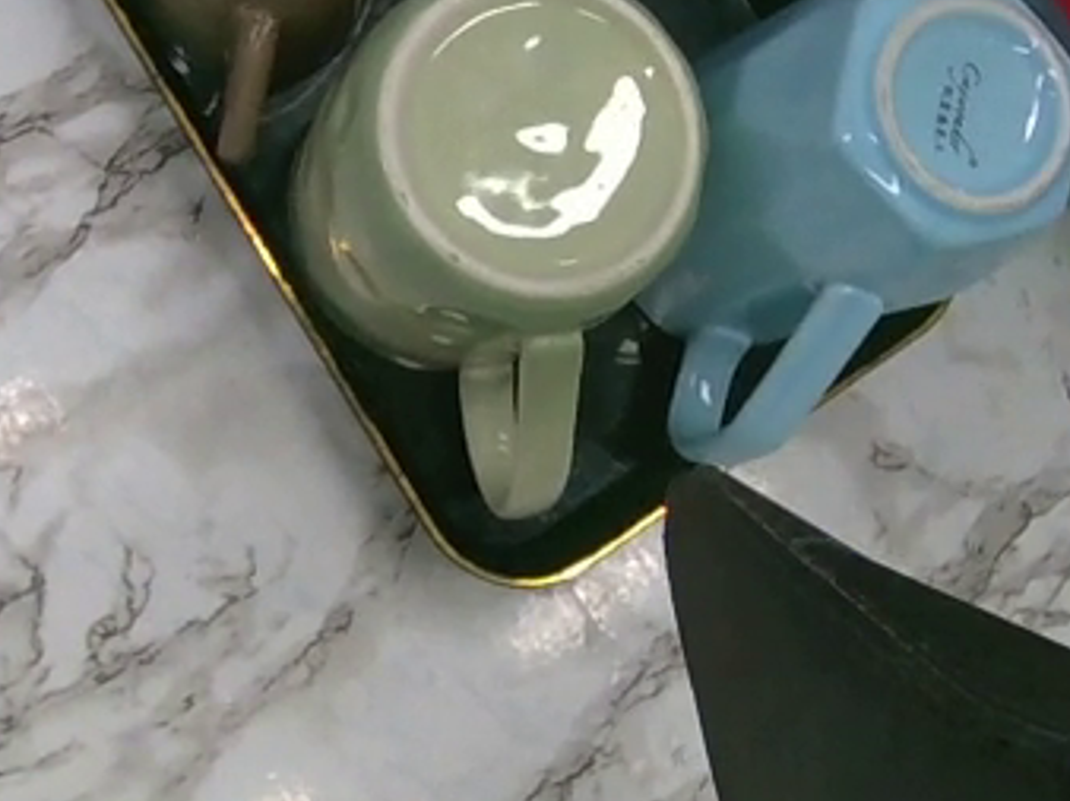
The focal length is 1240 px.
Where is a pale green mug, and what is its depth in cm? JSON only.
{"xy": [508, 140], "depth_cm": 26.1}
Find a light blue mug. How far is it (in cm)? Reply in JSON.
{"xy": [897, 125], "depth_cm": 25.2}
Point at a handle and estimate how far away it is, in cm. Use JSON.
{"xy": [517, 387], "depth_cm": 29.2}
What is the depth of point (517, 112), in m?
0.262
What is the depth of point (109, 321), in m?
0.331
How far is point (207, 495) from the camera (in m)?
0.332
